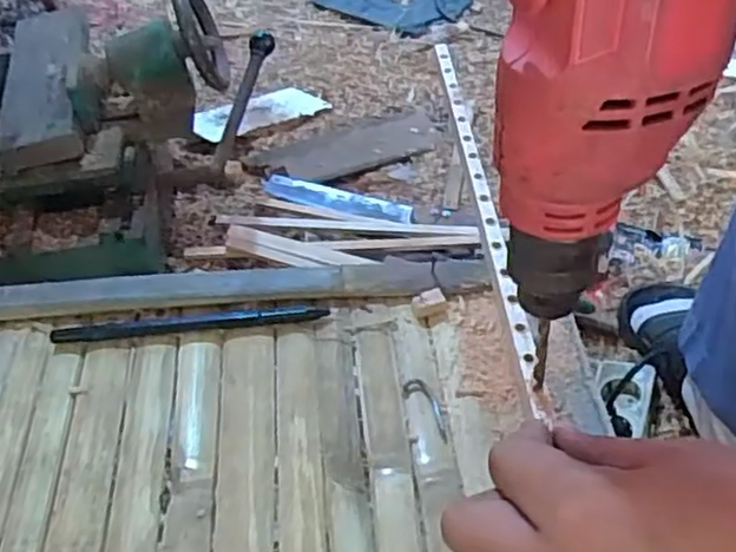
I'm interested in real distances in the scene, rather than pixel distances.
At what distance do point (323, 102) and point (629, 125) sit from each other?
984 mm

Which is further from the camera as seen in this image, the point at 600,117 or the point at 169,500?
the point at 169,500

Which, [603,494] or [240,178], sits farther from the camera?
[240,178]

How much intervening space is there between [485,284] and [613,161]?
0.17 m

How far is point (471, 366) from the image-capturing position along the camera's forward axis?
0.37m

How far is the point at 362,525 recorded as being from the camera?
31.5 centimetres

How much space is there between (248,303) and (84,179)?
1.558 ft

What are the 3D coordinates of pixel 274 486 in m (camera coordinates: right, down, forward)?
(-0.039, 0.089, 0.328)

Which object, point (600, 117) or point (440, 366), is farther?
point (440, 366)

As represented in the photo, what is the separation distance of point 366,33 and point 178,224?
1.932 feet

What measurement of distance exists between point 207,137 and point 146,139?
21.1 centimetres

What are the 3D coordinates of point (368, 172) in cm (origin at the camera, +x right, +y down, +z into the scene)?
(0.1, -14.0, 106.0)

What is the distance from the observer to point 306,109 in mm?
1152

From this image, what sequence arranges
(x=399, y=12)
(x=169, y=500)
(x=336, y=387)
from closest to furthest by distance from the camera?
(x=169, y=500), (x=336, y=387), (x=399, y=12)

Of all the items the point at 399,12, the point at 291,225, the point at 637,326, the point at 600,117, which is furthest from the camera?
the point at 399,12

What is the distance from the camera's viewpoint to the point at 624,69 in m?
0.21

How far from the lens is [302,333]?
0.39 metres

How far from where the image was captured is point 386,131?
1113mm

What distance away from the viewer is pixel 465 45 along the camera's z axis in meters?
1.29

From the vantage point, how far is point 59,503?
0.32m

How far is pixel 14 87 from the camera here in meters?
0.84

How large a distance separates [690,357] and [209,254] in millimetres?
506

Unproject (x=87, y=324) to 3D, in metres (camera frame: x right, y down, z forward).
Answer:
(-0.140, 0.025, 0.390)
